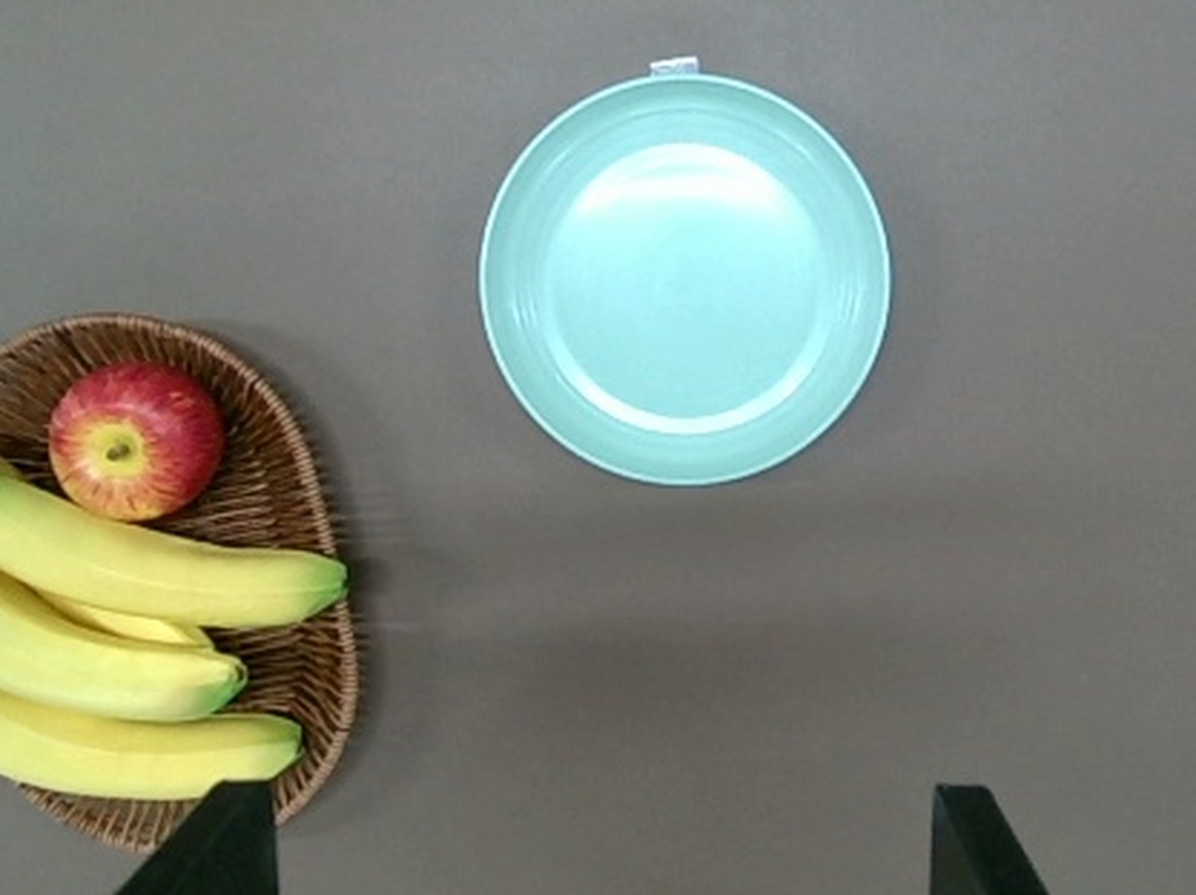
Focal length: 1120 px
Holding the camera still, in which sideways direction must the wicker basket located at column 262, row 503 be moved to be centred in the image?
right

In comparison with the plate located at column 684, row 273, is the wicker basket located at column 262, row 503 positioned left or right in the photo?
left

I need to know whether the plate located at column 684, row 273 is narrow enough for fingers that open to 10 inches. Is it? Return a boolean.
True

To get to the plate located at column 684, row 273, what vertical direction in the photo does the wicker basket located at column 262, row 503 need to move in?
up

